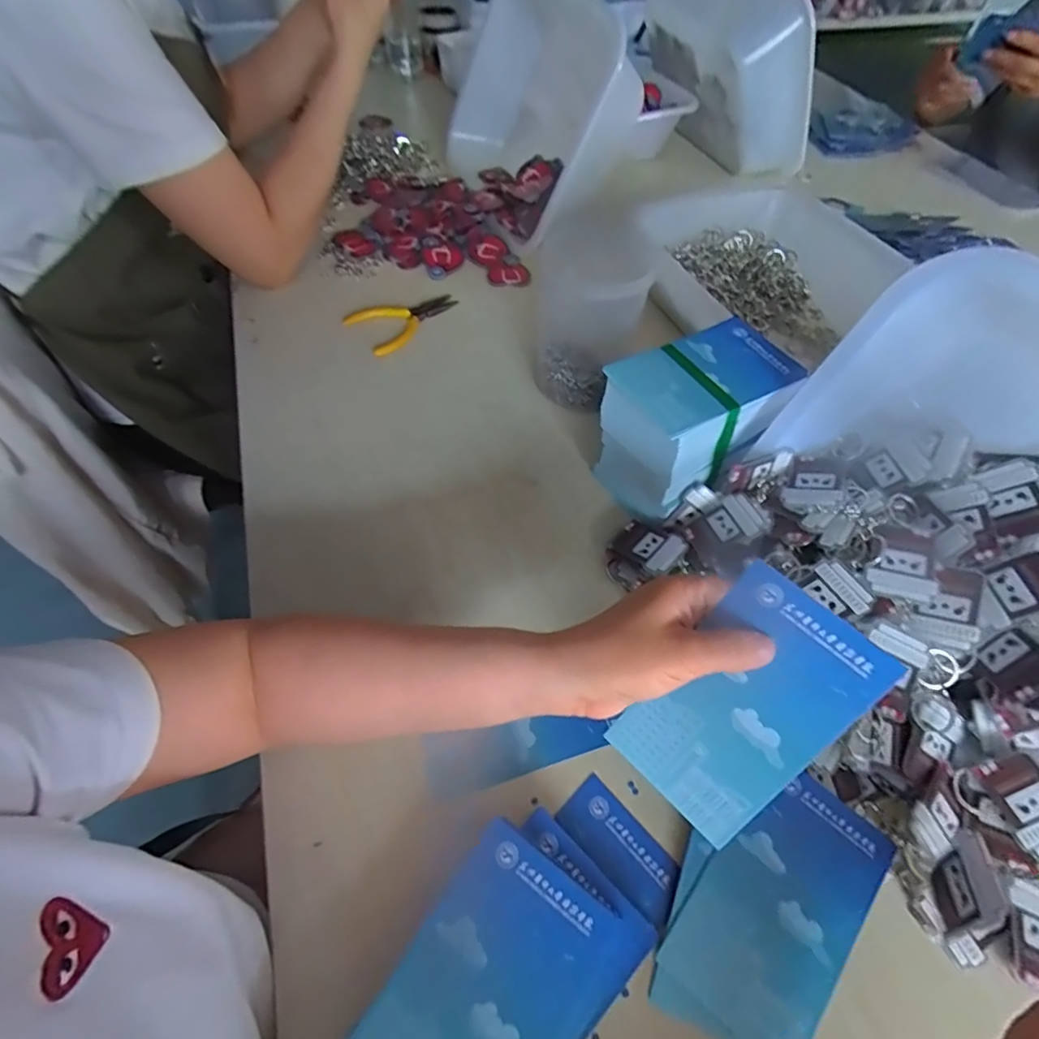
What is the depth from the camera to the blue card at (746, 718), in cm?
27.7
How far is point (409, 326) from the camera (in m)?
0.588
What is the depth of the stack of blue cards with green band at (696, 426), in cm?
44.0
